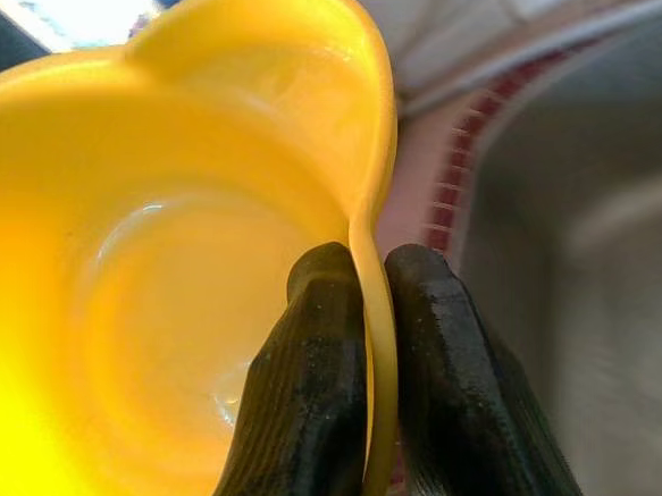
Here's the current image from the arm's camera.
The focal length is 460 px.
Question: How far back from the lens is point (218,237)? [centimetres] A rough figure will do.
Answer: 13 centimetres

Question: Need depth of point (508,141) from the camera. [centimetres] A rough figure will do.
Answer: 32 centimetres

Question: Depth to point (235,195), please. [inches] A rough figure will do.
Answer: 5 inches

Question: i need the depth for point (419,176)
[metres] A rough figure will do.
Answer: 0.33 metres

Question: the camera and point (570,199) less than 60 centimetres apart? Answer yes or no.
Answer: yes

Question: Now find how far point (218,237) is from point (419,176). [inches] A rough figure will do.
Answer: 9 inches

